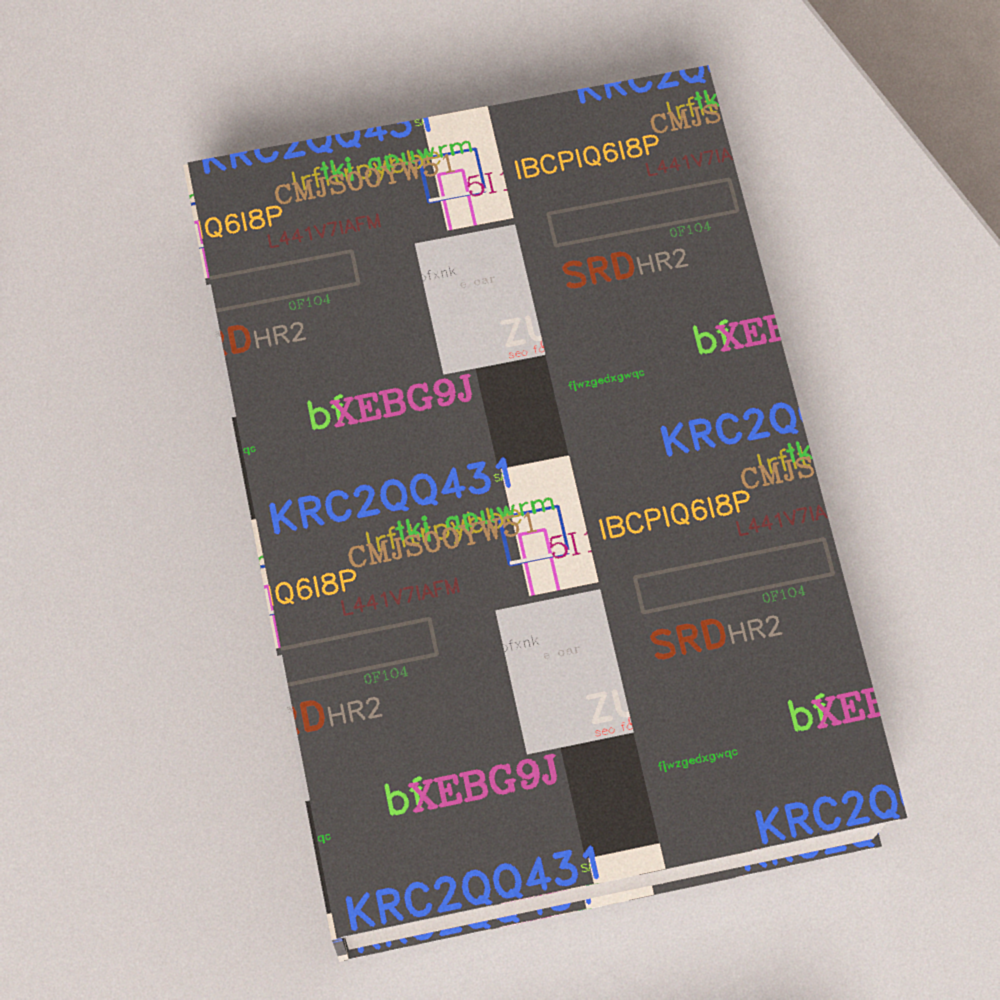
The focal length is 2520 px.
depth reading for the book at 535,513:
52.9 cm.
depth of the surface at 637,934:
53.6 cm.
distance from camera to the surface at 436,775:
51.2 cm.
the surface at 700,655 depth value:
52.0 cm.
camera-to-surface at 883,752 distance:
51.5 cm.
depth reading for the surface at 463,168:
55.4 cm.
spatial distance the book at 535,513 to the surface at 637,934:
9.2 cm.
